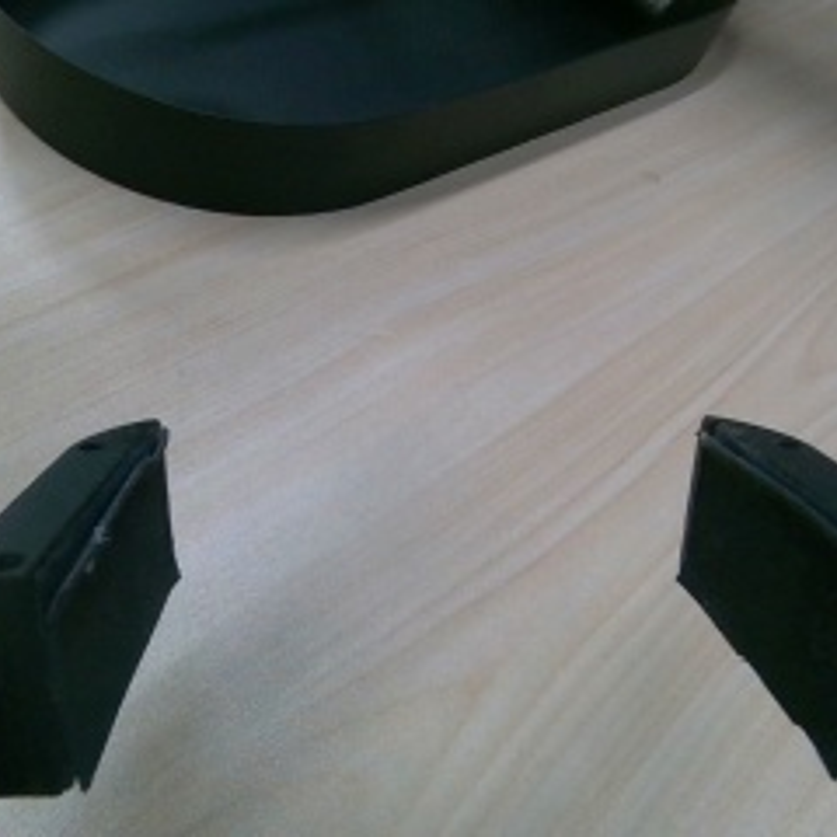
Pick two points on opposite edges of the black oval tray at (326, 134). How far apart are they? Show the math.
Physical size ~ 19.1 cm
Opposite edges: (8, 106), (612, 106)
Apparent size = 612 - 8 = 604 px
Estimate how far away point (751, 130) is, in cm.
27.8
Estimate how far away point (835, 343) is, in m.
0.224
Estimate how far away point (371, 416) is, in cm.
17.5
